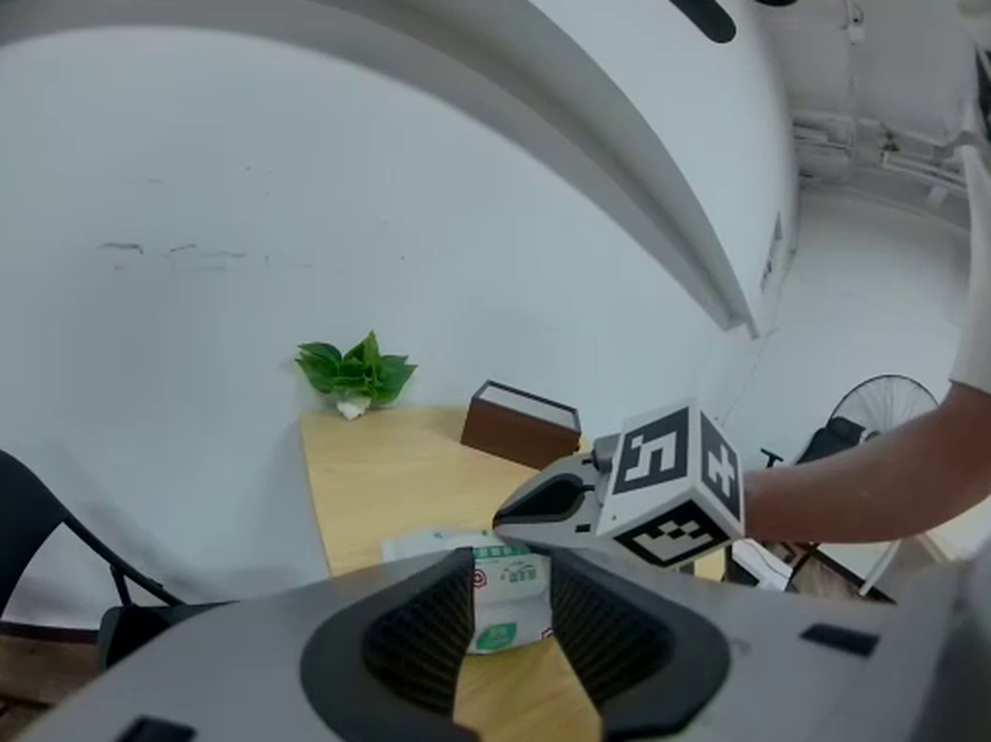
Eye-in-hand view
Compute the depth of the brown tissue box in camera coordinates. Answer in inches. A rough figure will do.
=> around 20in
